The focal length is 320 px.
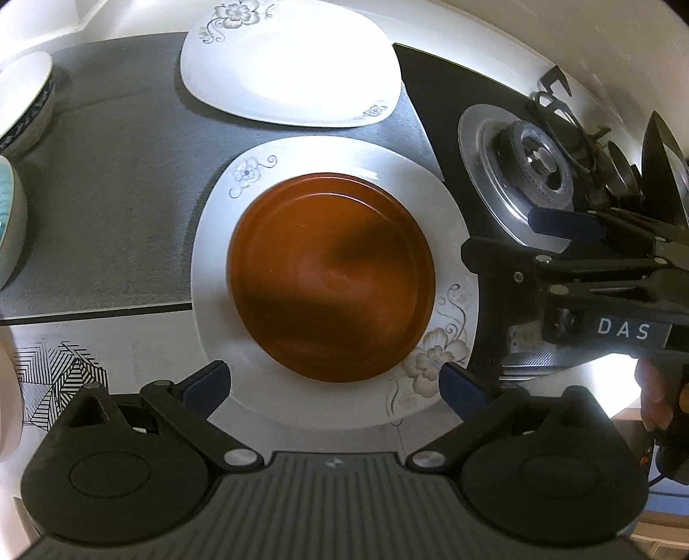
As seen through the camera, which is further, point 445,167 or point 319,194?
point 445,167

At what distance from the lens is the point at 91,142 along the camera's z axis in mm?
199

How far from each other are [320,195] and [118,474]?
204mm

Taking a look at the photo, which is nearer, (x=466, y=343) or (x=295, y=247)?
(x=295, y=247)

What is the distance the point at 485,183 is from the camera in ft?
0.939

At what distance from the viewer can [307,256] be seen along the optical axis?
0.703 feet

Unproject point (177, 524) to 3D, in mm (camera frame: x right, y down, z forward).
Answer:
(-27, 39, 38)

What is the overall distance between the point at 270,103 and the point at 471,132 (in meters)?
0.212

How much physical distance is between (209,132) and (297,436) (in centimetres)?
25.4

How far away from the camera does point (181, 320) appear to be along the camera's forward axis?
8.15 inches

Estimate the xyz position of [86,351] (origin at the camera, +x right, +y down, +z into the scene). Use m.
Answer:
(-0.183, 0.046, 0.179)

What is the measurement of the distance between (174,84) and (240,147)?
107 mm

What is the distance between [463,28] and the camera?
34.4 centimetres

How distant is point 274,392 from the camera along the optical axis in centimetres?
19.4

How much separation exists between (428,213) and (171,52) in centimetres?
30.0

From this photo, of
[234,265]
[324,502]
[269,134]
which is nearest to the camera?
[324,502]

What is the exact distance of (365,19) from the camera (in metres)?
0.259

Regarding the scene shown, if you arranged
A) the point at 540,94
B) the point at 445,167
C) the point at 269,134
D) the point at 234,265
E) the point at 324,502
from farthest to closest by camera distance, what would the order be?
the point at 540,94 > the point at 445,167 > the point at 269,134 > the point at 234,265 > the point at 324,502

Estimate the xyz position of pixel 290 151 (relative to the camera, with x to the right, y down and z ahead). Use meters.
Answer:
(-0.033, -0.094, 0.207)

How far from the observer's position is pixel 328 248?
0.219m

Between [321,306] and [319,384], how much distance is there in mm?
53

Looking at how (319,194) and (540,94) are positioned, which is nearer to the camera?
(319,194)

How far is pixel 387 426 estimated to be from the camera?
24.5 centimetres
